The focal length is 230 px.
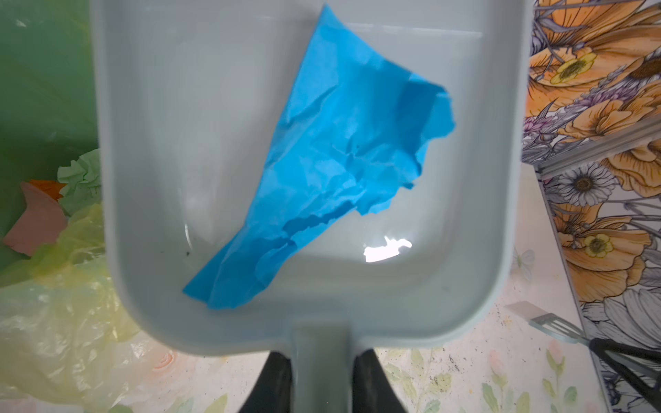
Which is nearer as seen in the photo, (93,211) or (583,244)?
(93,211)

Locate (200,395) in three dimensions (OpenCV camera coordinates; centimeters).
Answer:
(-16.9, 25.6, 32.1)

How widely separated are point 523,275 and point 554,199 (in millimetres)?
352

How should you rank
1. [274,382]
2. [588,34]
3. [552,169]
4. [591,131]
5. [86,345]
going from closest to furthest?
[274,382], [86,345], [588,34], [591,131], [552,169]

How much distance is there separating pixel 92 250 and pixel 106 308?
3.6 centimetres

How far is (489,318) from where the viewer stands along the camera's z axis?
50.6 centimetres

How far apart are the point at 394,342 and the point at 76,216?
18.6 centimetres

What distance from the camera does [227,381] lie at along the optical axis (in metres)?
0.335

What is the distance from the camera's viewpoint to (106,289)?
136 mm

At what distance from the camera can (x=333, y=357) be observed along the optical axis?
73 millimetres

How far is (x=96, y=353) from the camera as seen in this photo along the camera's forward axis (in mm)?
142

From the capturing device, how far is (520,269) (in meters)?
0.579

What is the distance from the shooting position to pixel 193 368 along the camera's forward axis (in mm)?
328

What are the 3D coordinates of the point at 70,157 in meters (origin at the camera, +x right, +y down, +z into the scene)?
(-0.332, -0.050, 0.305)

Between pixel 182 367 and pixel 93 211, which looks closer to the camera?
pixel 93 211

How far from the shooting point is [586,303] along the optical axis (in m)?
0.651

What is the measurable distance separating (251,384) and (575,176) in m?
1.003
